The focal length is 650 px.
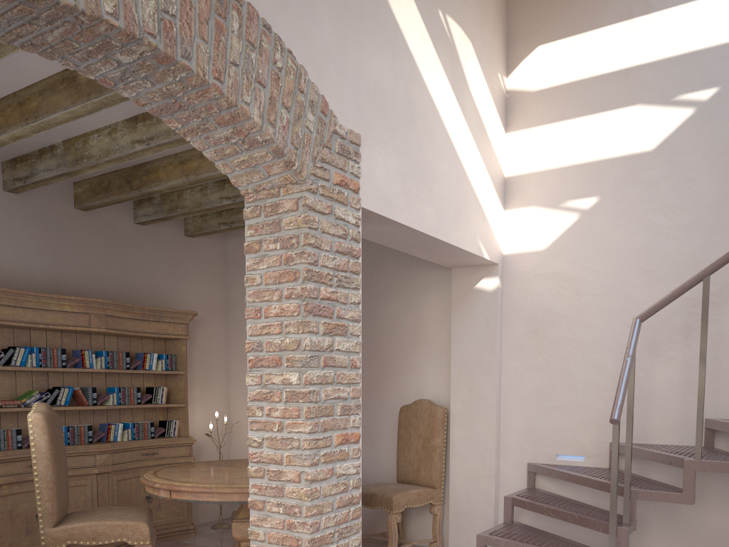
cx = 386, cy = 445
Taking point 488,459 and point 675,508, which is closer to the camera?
point 675,508

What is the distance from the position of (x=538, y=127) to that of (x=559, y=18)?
0.72 meters

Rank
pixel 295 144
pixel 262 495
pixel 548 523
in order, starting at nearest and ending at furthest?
pixel 295 144
pixel 262 495
pixel 548 523

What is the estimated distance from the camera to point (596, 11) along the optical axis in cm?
436

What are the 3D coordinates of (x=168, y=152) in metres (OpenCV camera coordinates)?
(-1.47, -1.98, 4.35)

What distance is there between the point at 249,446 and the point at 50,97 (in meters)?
2.06

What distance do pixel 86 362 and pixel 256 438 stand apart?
2.51 metres

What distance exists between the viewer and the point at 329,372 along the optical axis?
309 centimetres

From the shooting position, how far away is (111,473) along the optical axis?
505 centimetres

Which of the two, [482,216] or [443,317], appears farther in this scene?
[443,317]

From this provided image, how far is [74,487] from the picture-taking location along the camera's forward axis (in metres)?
4.84

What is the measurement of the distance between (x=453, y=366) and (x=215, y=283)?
106 inches

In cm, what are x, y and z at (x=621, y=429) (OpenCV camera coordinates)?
(164, -11, 448)

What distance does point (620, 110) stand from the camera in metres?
4.33

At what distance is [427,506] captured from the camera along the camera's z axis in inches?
211

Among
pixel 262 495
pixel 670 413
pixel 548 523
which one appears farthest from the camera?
pixel 548 523

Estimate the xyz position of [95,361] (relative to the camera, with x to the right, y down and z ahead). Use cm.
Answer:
(-228, -66, 506)

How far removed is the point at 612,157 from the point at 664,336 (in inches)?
50.1

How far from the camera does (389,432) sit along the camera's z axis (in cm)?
551

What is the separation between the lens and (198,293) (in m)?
6.10

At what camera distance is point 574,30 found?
14.6ft

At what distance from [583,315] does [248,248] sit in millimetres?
2522

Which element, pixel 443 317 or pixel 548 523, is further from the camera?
pixel 443 317
